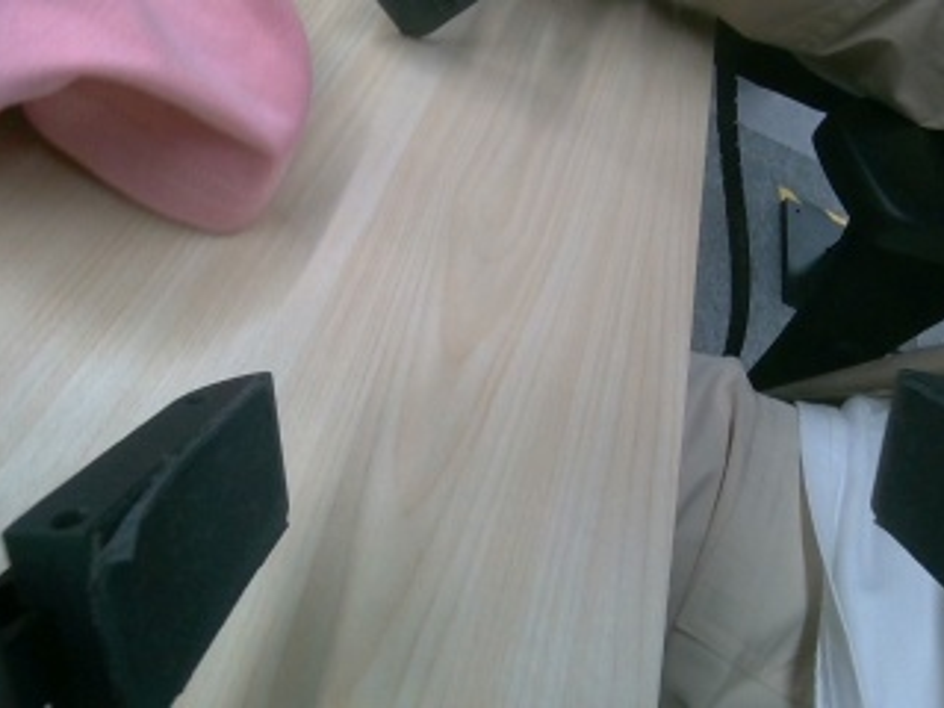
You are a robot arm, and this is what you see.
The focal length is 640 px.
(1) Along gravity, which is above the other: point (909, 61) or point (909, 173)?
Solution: point (909, 61)
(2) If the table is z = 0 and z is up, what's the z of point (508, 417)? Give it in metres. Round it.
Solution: ~0.00 meters
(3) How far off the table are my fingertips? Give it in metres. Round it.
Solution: ~0.06 meters
